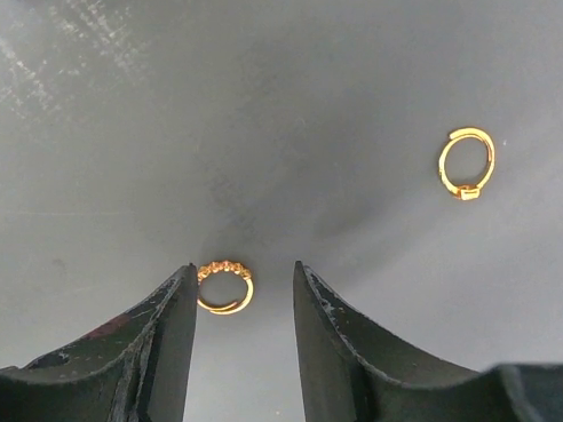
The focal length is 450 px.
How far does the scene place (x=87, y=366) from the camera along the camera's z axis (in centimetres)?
7.1

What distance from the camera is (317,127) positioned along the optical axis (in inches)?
5.98

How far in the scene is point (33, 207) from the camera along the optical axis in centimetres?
14.4

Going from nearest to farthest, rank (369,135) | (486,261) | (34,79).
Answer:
(34,79) < (369,135) < (486,261)

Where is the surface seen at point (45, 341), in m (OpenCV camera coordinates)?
(-0.089, 0.049, 0.161)

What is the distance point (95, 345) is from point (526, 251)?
167 millimetres

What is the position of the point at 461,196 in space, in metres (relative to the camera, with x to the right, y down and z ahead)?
(0.064, -0.005, 0.163)

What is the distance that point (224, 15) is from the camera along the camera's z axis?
0.444 ft

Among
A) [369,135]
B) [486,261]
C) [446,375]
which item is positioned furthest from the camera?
[486,261]

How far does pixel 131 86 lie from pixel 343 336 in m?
0.099

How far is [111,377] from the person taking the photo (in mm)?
64

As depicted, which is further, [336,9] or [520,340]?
[520,340]

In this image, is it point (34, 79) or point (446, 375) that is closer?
point (446, 375)

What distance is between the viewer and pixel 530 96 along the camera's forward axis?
0.527 feet

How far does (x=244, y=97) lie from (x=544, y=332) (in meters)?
0.163

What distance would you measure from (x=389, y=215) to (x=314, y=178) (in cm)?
3.3

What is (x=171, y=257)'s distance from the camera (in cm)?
15.9

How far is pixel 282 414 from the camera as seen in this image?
19.1cm

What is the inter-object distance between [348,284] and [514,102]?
8.7 cm

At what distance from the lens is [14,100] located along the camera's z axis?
0.435 ft

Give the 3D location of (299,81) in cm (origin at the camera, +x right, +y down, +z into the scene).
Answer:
(0.6, -4.2, 14.6)

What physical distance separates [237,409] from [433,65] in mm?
153
